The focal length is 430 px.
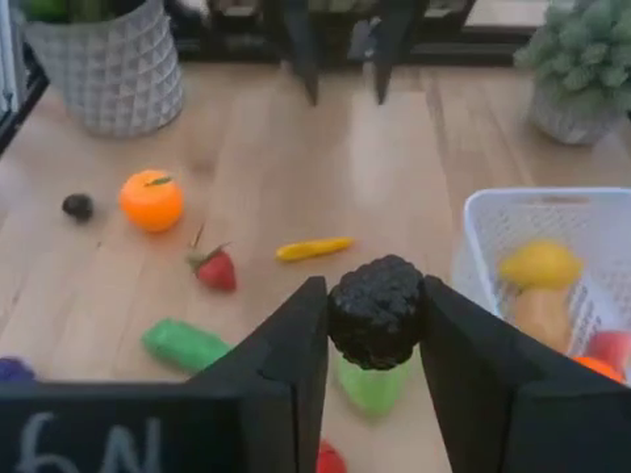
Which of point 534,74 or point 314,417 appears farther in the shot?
point 534,74

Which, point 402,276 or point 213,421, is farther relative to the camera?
point 402,276

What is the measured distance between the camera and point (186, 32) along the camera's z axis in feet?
1.80

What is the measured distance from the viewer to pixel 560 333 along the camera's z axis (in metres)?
0.30

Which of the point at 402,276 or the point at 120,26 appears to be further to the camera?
the point at 120,26

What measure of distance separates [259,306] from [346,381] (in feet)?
0.32

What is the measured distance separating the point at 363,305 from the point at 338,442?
0.23 meters

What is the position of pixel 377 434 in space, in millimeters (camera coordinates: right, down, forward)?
(43, 137, 295)

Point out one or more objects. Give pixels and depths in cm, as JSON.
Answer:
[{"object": "dark knobbly berry", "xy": [375, 312], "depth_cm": 9.4}]

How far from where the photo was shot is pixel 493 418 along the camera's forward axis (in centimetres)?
6.8

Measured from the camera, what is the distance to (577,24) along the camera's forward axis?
394 millimetres

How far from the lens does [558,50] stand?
41.0 cm

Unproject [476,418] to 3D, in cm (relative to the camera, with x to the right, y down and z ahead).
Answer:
(2.8, 3.2, 7.3)

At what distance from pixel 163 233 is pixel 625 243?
39.2cm

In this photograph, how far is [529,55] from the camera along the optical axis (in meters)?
0.44

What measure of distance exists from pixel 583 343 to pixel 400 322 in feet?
1.02

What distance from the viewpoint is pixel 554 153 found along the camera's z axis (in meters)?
0.47

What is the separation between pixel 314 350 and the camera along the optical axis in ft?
0.26
